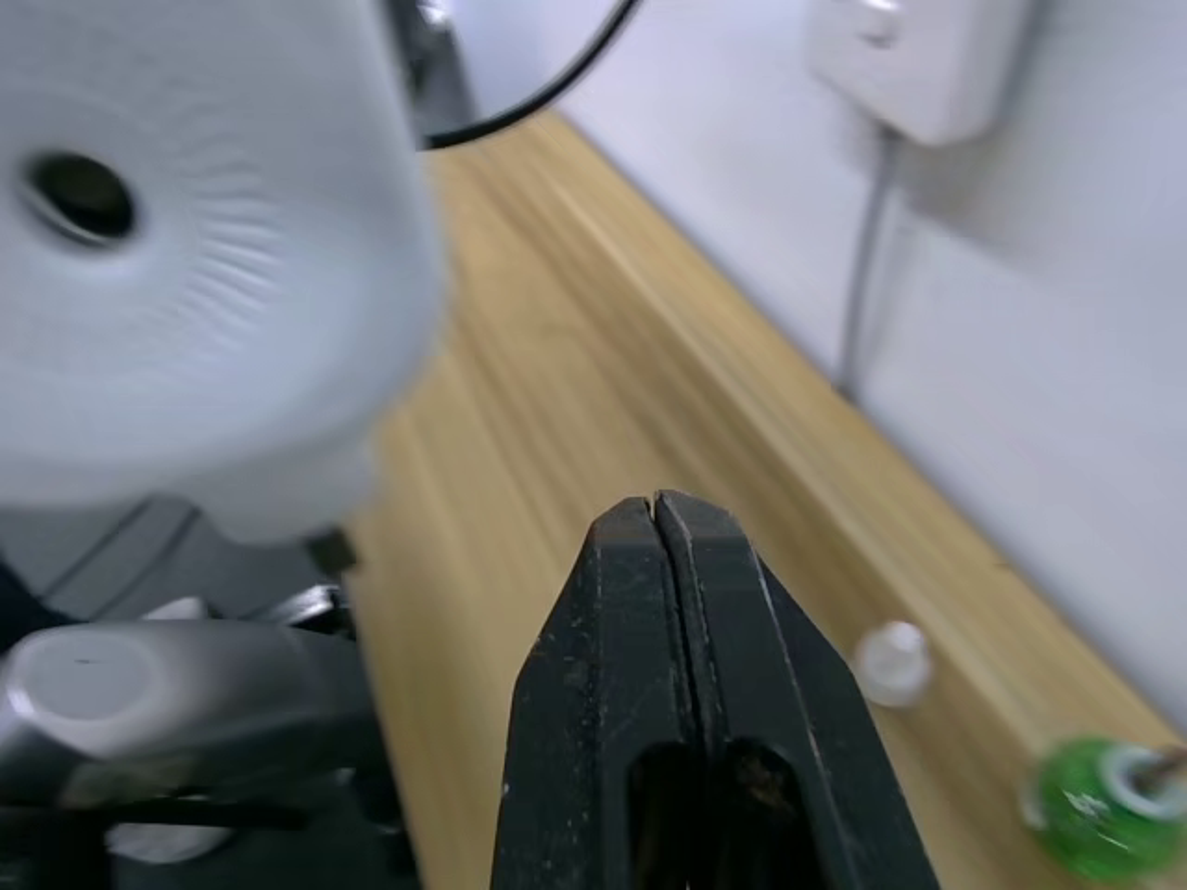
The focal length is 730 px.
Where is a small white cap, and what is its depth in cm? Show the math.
Location: (894, 664)
Endpoints: (877, 629), (911, 705)
Apparent size = sqrt((911 - 877)^2 + (705 - 629)^2) = 83 px
Actual size: about 3.5 cm
Depth = focal length * actual size / apparent size = 730 * 3.5 / 83 = 30.8 cm
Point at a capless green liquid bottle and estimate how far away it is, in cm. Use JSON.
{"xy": [1104, 807], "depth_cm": 25.1}
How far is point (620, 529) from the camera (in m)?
0.082
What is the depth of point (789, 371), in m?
0.447
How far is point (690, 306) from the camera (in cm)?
49.6
